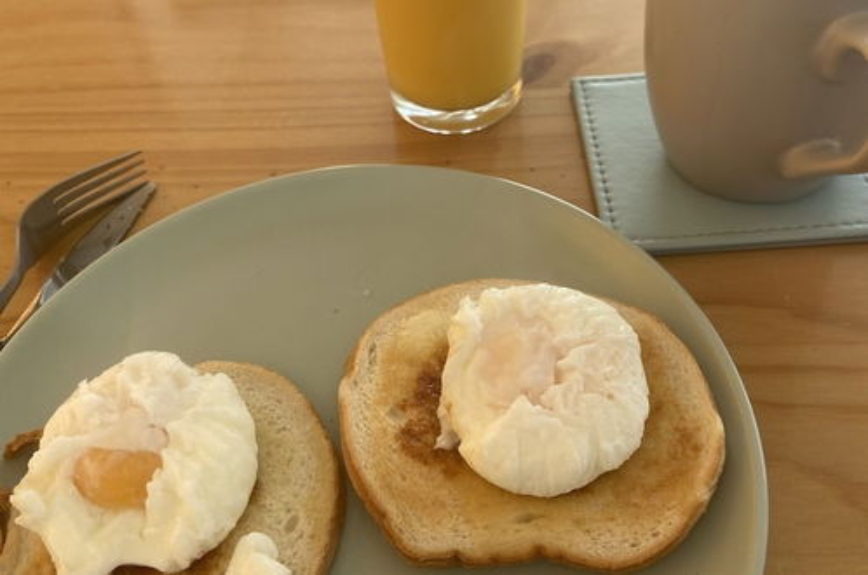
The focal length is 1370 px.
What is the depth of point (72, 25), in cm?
71.3
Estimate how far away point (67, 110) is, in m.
0.661
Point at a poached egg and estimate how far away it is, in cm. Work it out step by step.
Location: (541, 389)
Opposite edges: (462, 300), (614, 467)
Size in the image = √((614 - 462)² + (467 - 300)²) = 226 px
Actual size ≈ 7.9 cm
Depth = focal length · actual size / size in the image = 1370 · 7.9 / 226 = 47.9 cm
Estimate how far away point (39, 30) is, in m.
0.709
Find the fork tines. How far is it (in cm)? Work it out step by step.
Location: (98, 185)
Opposite edges: (56, 206), (143, 162)
Size in the image = √((143 - 56)² + (206 - 162)²) = 97 px
Actual size ≈ 4.3 cm
Depth = focal length · actual size / size in the image = 1370 · 4.3 / 97 = 60.7 cm
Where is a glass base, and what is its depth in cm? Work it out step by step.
Location: (457, 115)
Opposite edges: (398, 114), (516, 103)
Size in the image = √((516 - 398)² + (114 - 103)²) = 119 px
Actual size ≈ 5.4 cm
Depth = focal length · actual size / size in the image = 1370 · 5.4 / 119 = 62.2 cm
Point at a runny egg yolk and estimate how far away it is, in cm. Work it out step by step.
Location: (115, 476)
Opposite edges: (74, 478), (161, 466)
Size in the image = √((161 - 74)² + (478 - 466)²) = 88 px
Actual size ≈ 3.0 cm
Depth = focal length · actual size / size in the image = 1370 · 3.0 / 88 = 46.7 cm
